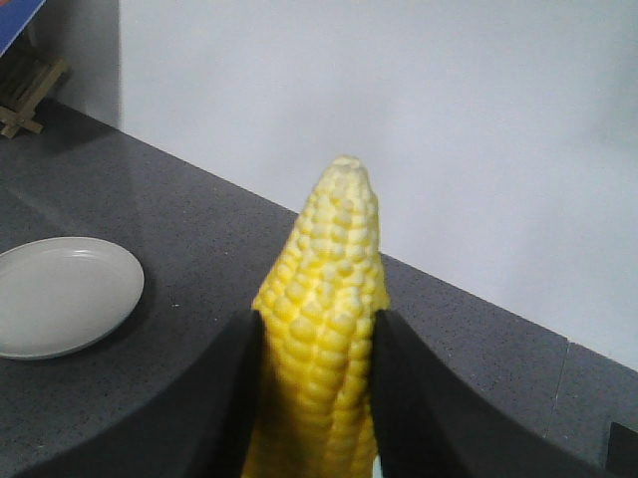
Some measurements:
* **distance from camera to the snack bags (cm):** Snack bags not visible
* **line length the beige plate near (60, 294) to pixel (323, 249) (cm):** 62.3
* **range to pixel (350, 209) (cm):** 10.7
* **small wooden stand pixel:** (25, 94)
